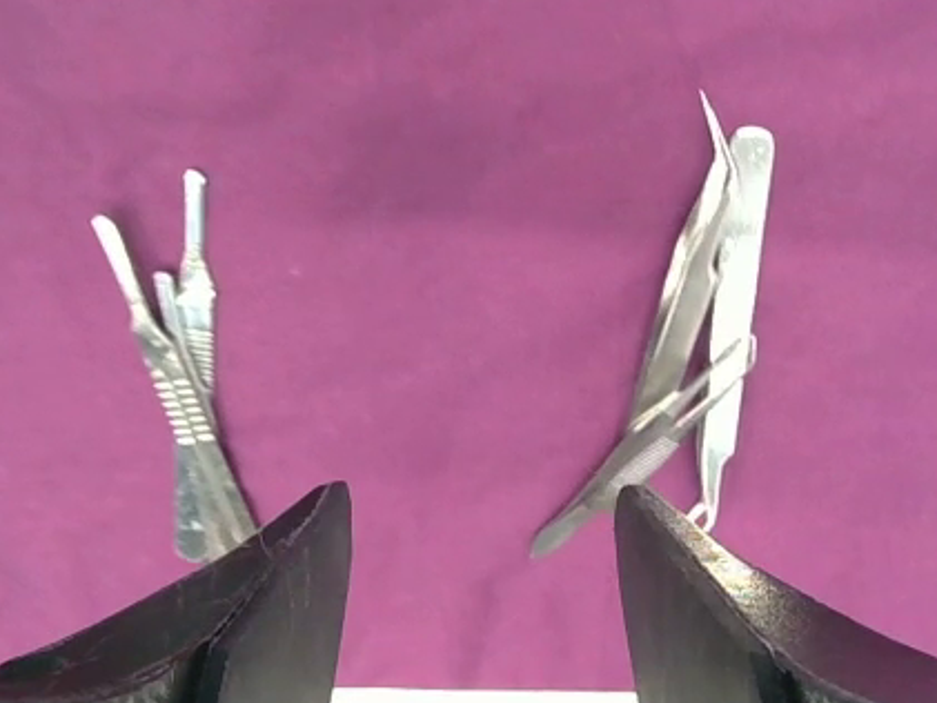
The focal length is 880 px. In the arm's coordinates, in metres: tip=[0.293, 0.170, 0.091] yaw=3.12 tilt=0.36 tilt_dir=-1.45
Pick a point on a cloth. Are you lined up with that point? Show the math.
Cloth: pixel (430, 67)
Going straight down, the gripper lands at: (503, 312)
Error right in the picture ≈ -0.015 m
Error up in the picture ≈ 0.059 m
Picture right, in the arm's axes = (cos(yaw), sin(yaw)) = (cos(3.12), sin(3.12)) = (-1.000, 0.022)
Picture up, in the arm's axes = (-sin(yaw), cos(yaw)) = (-0.022, -1.000)
Move = error right · picture right + error up · picture up = -0.015 · (-1.000, 0.022) + 0.059 · (-0.022, -1.000) = (0.014, -0.059) m
New position = tip + move = (0.293, 0.170) + (0.014, -0.059) = (0.307, 0.111) m
Length of the move = √(0.014² + (-0.059)²) = 0.061 m
Lined up (within 0.02 m)? 0.061 ≥ 0.02, so no
